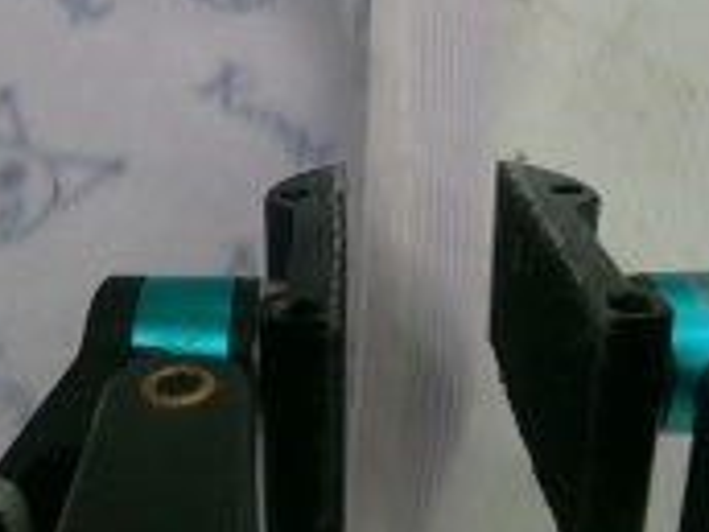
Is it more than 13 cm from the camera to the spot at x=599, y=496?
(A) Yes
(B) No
(B) No

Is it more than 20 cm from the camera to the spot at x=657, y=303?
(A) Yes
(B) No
(B) No

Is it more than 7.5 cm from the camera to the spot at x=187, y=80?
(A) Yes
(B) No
(A) Yes

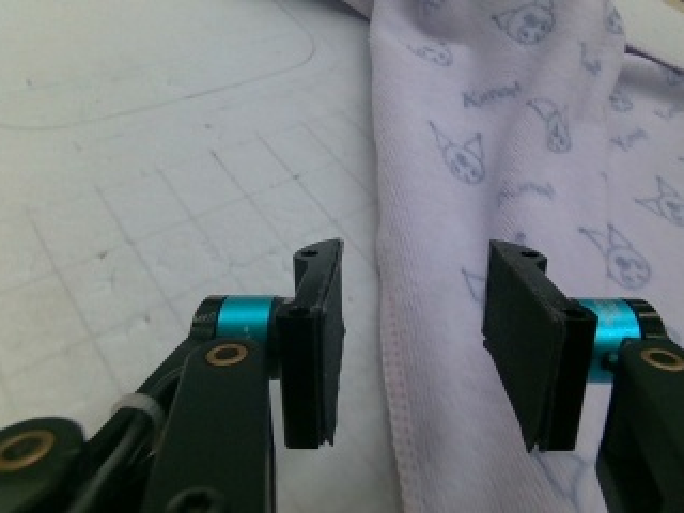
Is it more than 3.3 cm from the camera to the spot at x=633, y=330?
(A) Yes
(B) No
(A) Yes

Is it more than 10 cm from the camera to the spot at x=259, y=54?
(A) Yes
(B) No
(A) Yes

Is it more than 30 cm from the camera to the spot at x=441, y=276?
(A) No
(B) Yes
(A) No

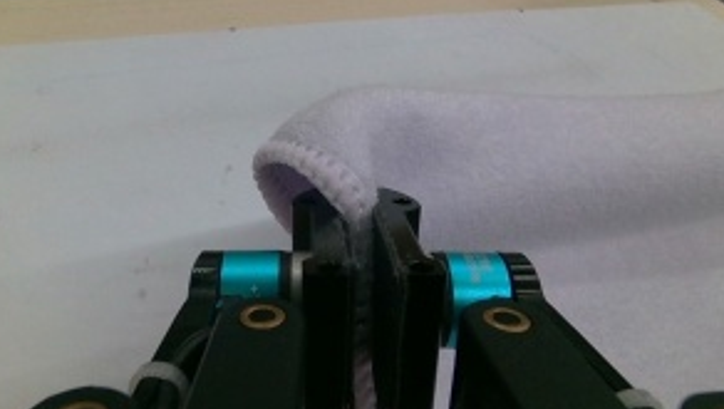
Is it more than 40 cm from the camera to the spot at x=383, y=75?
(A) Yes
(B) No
(B) No

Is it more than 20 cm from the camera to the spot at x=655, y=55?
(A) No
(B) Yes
(B) Yes

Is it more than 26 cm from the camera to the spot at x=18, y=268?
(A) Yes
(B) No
(B) No

